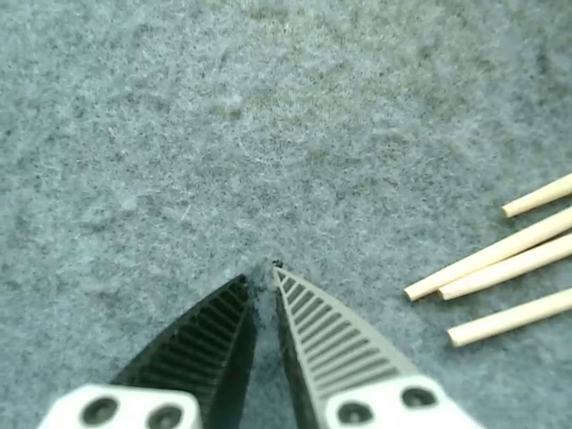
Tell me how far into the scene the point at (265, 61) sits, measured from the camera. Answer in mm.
Roughly 136 mm.

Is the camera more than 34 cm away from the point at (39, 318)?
no

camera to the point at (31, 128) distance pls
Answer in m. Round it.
It's about 0.14 m away.

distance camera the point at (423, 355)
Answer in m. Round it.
Estimated at 0.13 m.

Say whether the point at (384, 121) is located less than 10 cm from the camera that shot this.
no

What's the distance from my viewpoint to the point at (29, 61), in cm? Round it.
About 14 cm.

